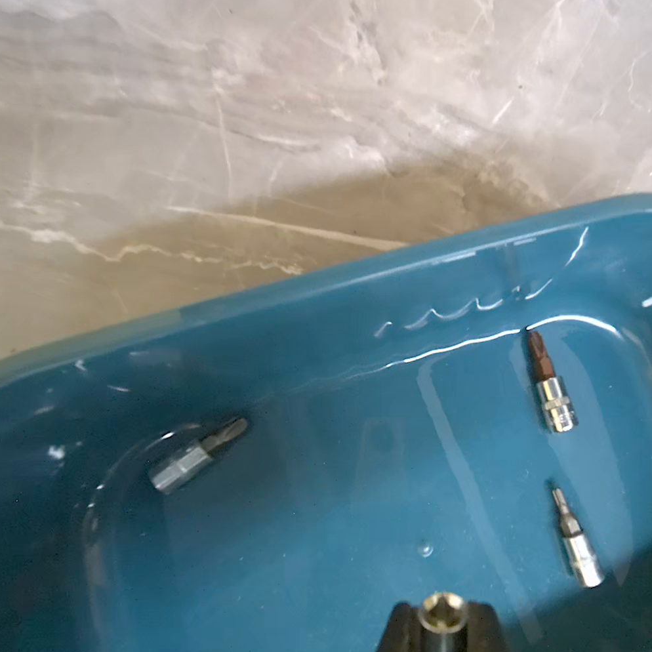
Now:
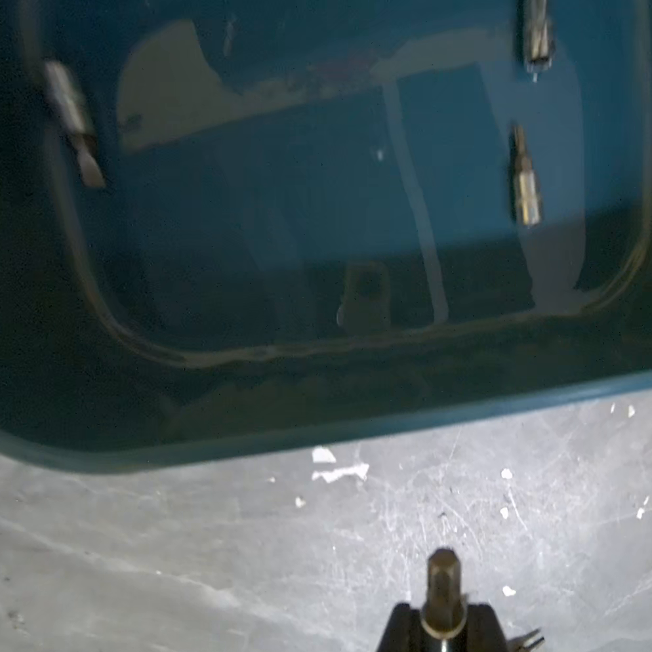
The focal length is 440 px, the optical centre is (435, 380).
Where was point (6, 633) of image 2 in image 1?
out of view
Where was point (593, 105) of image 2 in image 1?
[622, 448]
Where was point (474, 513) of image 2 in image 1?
out of view
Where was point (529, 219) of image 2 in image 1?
[589, 582]
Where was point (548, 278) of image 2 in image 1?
[621, 627]
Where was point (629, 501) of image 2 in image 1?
out of view
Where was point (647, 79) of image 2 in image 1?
out of view
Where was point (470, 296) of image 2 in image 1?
out of view
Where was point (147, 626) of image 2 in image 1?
out of view
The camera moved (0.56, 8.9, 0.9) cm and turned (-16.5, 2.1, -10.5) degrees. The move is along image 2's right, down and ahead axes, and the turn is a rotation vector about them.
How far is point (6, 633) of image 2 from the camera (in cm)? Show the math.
In image 1: out of view, so can't triangulate
Estimated depth ~ 17.9 cm
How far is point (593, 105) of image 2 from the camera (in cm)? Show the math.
In image 1: (622, 448)
Lens distortion: small, but non-square pixels can throw off triangulation
Estimated depth ~ 17.5 cm
